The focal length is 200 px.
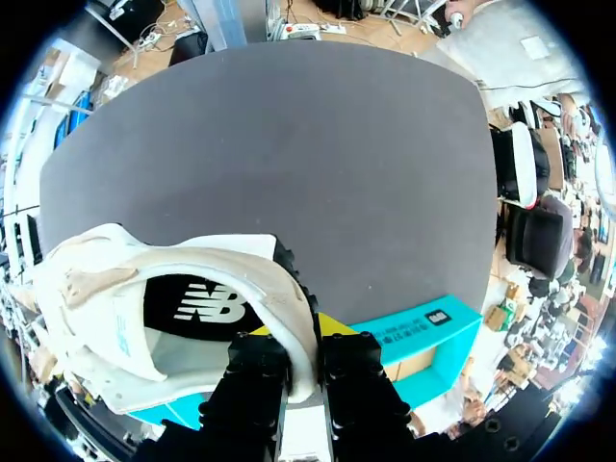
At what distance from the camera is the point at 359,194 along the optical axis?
1.214 feet

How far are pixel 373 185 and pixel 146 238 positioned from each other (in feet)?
1.572

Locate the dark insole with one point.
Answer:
(197, 308)

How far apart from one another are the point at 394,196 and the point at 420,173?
8.8 centimetres

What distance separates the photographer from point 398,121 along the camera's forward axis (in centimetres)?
34.9

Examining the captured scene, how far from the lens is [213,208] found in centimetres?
34.3

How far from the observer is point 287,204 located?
35.8 cm

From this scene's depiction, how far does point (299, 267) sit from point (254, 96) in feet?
1.116

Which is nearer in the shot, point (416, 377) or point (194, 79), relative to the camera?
point (194, 79)

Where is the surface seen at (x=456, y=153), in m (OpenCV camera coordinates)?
(0.379, -0.207, 0.378)

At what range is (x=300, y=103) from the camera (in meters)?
0.323

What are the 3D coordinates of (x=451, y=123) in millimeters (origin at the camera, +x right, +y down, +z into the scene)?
(372, -286, 361)

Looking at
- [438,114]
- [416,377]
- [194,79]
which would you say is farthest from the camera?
[416,377]

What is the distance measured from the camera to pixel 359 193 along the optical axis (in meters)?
0.370

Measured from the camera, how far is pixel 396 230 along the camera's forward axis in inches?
15.50

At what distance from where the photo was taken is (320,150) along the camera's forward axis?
346 mm

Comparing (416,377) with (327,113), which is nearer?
(327,113)

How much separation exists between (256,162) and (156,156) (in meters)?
0.218
